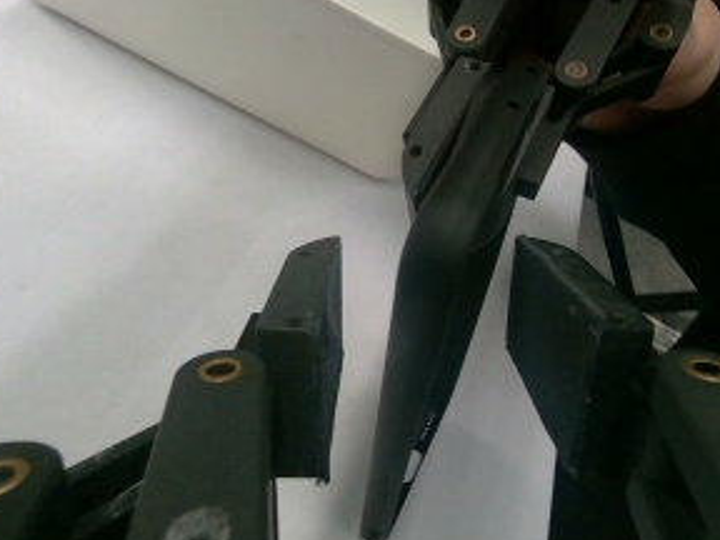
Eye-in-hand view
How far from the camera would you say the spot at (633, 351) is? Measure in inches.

around 2.9 in

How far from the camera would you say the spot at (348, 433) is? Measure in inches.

around 9.3 in

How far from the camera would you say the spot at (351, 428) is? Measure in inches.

around 9.3 in

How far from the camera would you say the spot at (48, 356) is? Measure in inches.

around 8.4 in

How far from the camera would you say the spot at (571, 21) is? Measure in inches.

around 6.4 in

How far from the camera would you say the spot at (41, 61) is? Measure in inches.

around 12.5 in

